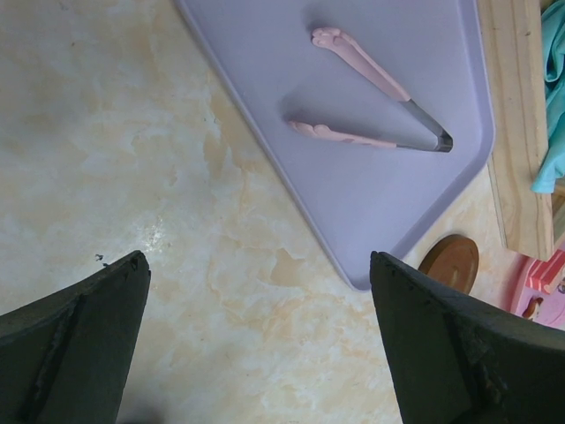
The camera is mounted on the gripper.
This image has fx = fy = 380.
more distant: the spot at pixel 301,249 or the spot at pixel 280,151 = The spot at pixel 301,249.
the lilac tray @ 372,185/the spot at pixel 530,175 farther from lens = The spot at pixel 530,175.
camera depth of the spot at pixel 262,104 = 24.3 cm.
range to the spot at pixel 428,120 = 33.3 cm.
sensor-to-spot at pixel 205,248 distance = 25.2 cm.
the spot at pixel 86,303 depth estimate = 9.2 cm.
